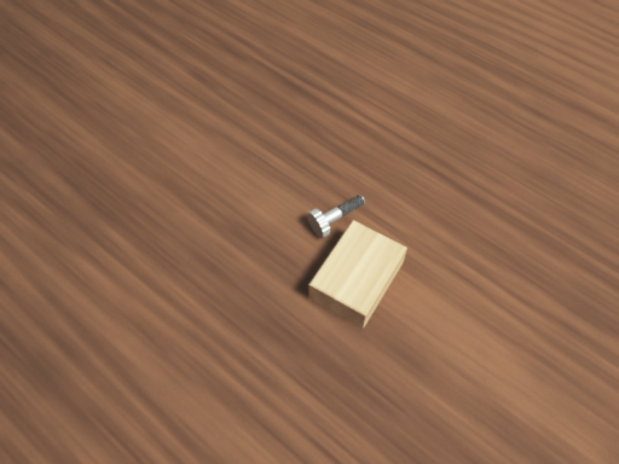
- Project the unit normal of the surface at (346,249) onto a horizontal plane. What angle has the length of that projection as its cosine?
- about 90 deg
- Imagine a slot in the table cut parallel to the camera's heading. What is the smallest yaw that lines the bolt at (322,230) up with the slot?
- about 57 deg
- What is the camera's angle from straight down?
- about 31 deg
